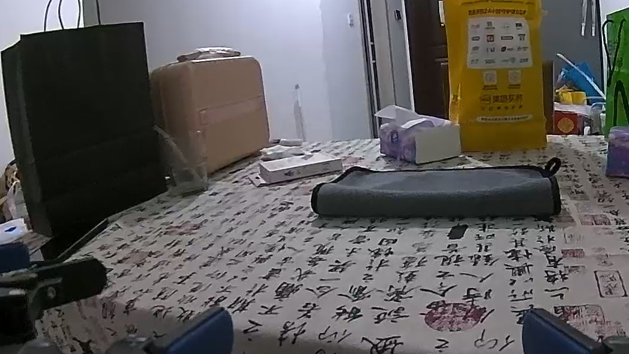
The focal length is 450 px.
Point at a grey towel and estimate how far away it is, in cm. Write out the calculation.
Pixel: (486, 192)
Edge pixels: (312, 198), (558, 187)
Span in pixels = sqrt((558 - 312)^2 + (198 - 187)^2) = 246 px
Physical span: about 28.3 cm
Depth = focal length * physical span / span in pixels = 450 * 28.3 / 246 = 51.8 cm
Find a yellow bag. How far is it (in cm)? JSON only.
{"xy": [496, 102], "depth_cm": 76.8}
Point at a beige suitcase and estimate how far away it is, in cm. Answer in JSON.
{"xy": [209, 105], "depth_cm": 80.3}
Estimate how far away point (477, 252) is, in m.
0.398
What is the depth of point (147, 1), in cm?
327.0
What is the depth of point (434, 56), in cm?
484.2
